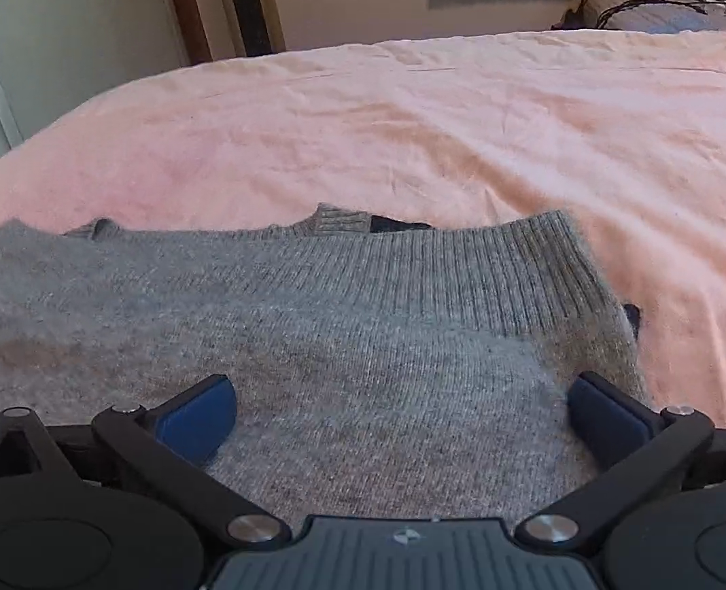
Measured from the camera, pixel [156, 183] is 13.5 inches away.
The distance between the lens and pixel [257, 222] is 10.5 inches.
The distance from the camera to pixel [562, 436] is 4.5 inches.
